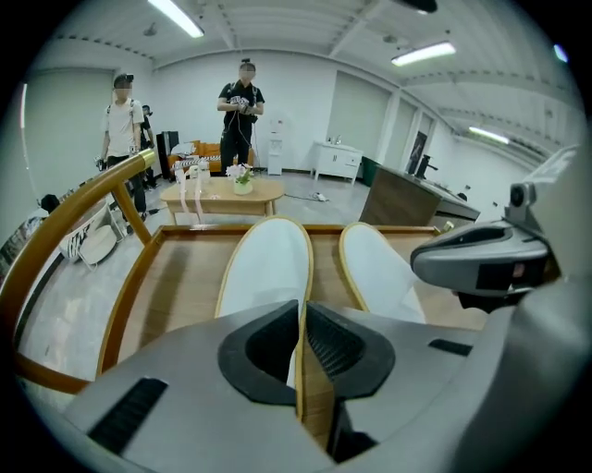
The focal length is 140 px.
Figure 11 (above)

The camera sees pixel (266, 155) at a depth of 2.8 m.
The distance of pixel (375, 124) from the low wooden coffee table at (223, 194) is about 3.9 m.
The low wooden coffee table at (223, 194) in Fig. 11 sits 0.8 m from the camera.
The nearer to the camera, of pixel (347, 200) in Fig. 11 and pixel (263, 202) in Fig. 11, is pixel (263, 202) in Fig. 11.
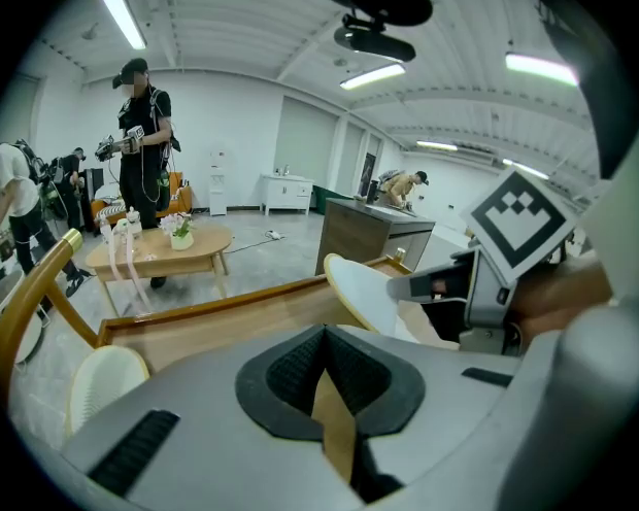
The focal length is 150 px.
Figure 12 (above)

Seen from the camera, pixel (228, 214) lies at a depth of 2.6 m.
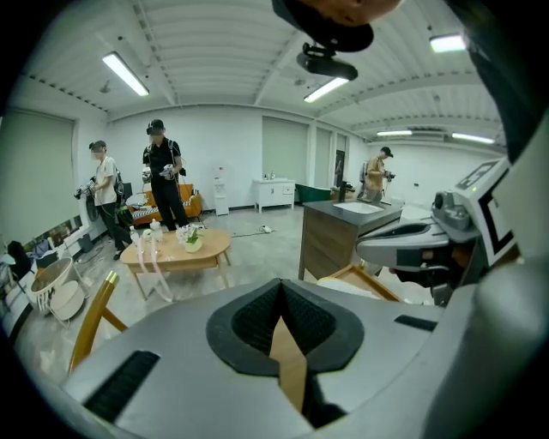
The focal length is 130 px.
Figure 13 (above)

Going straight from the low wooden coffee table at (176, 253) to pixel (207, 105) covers 3.3 m.
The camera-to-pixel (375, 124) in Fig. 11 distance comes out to 2.7 m.
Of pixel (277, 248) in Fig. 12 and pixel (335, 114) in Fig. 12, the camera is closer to pixel (277, 248) in Fig. 12.
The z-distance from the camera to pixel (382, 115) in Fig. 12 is 3.0 m.
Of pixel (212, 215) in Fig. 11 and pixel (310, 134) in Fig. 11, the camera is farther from pixel (310, 134) in Fig. 11.
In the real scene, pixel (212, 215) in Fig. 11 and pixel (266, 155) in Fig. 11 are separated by 2.1 m, point to point.
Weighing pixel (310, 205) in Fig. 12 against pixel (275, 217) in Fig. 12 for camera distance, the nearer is pixel (275, 217) in Fig. 12.
